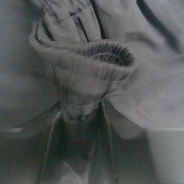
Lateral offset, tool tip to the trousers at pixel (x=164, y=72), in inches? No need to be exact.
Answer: Right 4 in
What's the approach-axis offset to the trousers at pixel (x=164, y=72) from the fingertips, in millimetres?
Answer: About 55 mm
